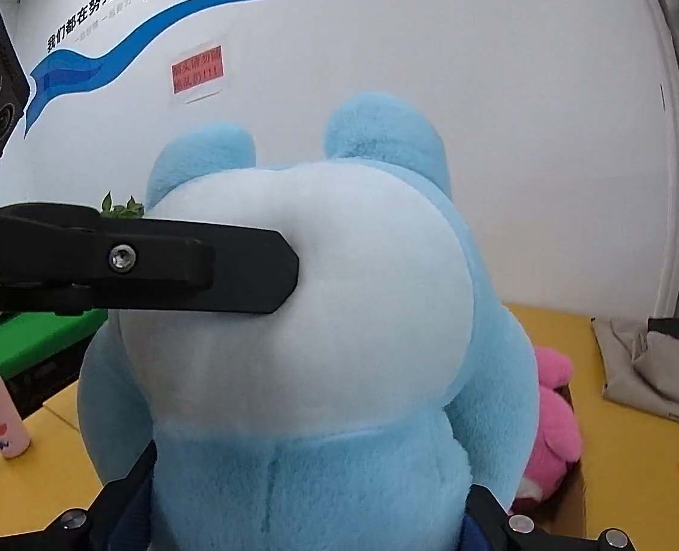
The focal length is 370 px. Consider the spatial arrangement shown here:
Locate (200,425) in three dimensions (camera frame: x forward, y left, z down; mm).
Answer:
(80, 34, 36)

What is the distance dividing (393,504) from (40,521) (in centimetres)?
49.8

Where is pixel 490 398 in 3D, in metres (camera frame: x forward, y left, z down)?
(0.106, -0.049, 0.037)

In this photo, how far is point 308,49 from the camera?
89.0 centimetres

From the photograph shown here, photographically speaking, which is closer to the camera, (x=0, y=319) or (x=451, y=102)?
(x=451, y=102)

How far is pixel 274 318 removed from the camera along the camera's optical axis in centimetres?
8.0

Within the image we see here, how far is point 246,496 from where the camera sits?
72 millimetres

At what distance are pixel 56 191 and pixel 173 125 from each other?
100.1cm

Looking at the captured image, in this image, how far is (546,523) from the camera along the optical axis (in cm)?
28.2

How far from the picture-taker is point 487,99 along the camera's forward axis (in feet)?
2.53

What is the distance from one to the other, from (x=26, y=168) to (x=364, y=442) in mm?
2552

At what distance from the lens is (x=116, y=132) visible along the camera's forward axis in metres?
1.23

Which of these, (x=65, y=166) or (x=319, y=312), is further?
(x=65, y=166)

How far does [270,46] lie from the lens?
36.27 inches

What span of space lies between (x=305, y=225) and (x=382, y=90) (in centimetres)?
91.4

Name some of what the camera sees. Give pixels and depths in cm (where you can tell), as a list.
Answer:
- folded grey bag [661,369]
- pink bottle [0,411]: 35.3 cm
- yellow table [631,531]
- pink plush [553,423]: 29.4 cm

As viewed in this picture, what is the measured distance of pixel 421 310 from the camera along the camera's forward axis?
8.6cm

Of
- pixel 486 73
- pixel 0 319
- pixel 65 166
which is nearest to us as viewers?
pixel 486 73
